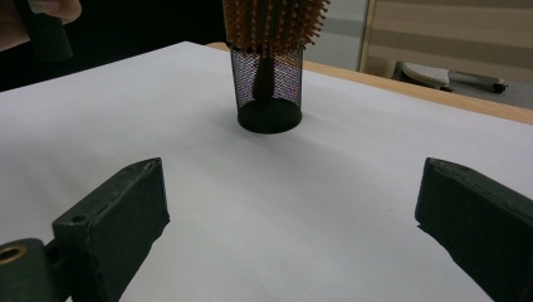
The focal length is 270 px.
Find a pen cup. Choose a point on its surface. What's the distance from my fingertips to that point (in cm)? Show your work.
Where the fingertips would meet: at (287, 166), depth ≈ 11.2 cm
Pen cup: at (267, 74), depth ≈ 28.5 cm
Ahead = object depth - fingertip depth = 28.5 - 11.2 = 17.3 cm
Right of the fingertips ≈ -0.8 cm
Down from the fingertips ≈ -8.6 cm
Straight-line distance = sqrt(ahead^2 + right^2 + down^2) = sqrt(17.3^2 + (-0.8)^2 + (-8.6)^2) = 19.3 cm
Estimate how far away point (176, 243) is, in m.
0.20
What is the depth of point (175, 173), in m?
0.27
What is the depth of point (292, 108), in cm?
31.9
